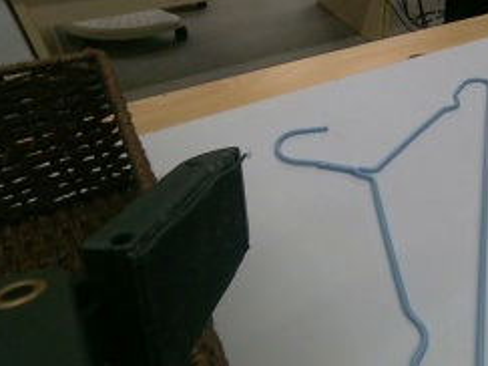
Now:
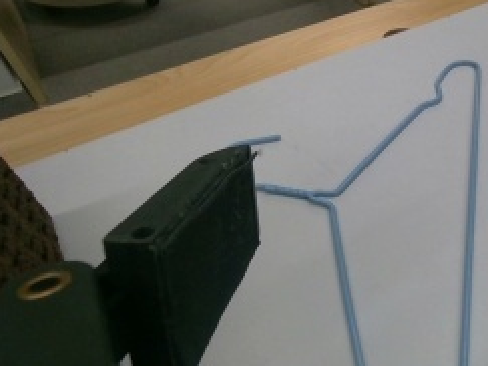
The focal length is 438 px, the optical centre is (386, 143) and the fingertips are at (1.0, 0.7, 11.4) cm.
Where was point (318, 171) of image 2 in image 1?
[360, 154]
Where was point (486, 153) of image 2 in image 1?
out of view
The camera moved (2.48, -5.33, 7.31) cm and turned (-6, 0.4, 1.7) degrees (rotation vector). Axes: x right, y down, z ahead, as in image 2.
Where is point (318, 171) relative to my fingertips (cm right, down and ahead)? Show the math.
In image 1: (360, 154)
Lens distortion: small
With the camera's turn undone = (360, 154) rotated by (6, -0.4, -1.7) degrees = (357, 109)
Disparity in y = 109 - 171 = -62 px
Pixels from centre = 109 - 143 = -34 px
Depth = (focal length · move down - pixels from centre · move ahead) / disparity = (438 · (-5.33) - (-34) · 7.31) / (-62) = (-2334.54 - (-248.54)) / (-62) = -2086 / (-62) = 33.6 cm
Right of the camera = (x - centre x) · depth / focal length = (318 - 386) · 33.6 / 438 = -5.2 cm
Down from the camera = (y - centre y) · depth / focal length = (171 - 143) · 33.6 / 438 = 2.1 cm
From the fingertips = (right, down, depth) - fingertips = (-5.2, 2.1, 33.6) - (1.0, 0.7, 11.4) = (-6.2, 1.4, 22.2) cm
Between the fingers? no
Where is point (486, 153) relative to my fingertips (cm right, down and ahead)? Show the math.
In image 1: out of view, so can't triangulate
Depth ≈ 35.8 cm
Right of the camera ≈ 8.3 cm
Down from the camera ≈ 0.9 cm
From the fingertips = (right, down, depth) - fingertips = (8.3, 0.9, 35.8) - (1.0, 0.7, 11.4) = (7.3, 0.2, 24.4) cm
Between the fingers? no
